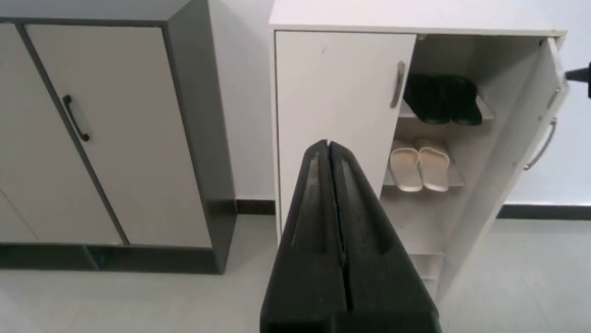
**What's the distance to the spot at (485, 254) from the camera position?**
approx. 107 cm

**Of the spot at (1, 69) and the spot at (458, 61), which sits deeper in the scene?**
the spot at (458, 61)

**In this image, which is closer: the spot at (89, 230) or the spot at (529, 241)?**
the spot at (89, 230)

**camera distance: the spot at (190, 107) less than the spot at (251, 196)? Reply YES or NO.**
YES

